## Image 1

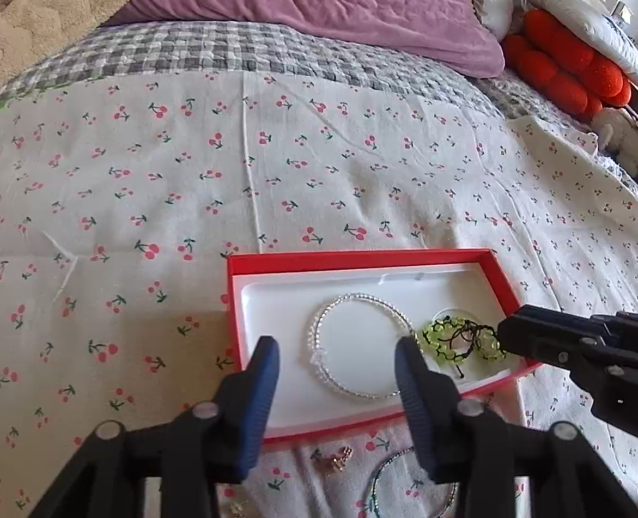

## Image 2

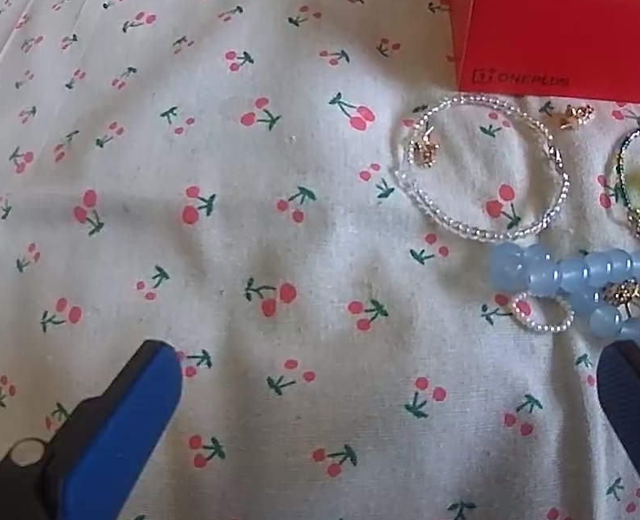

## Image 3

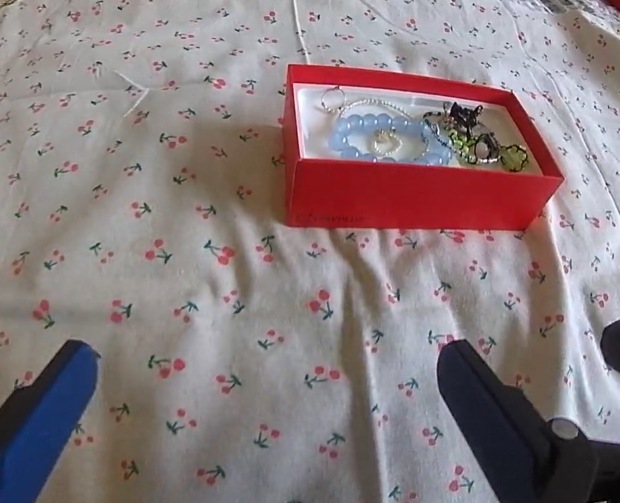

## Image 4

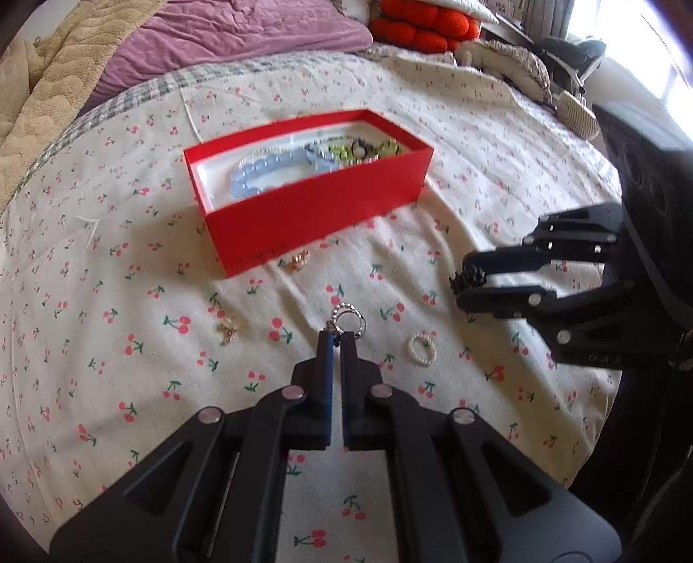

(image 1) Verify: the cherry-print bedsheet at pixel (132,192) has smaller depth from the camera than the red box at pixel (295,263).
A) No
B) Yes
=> A)
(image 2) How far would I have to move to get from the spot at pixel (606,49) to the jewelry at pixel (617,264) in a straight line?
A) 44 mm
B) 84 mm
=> B)
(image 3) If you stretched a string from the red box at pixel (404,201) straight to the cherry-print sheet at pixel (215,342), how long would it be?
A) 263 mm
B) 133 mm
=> B)
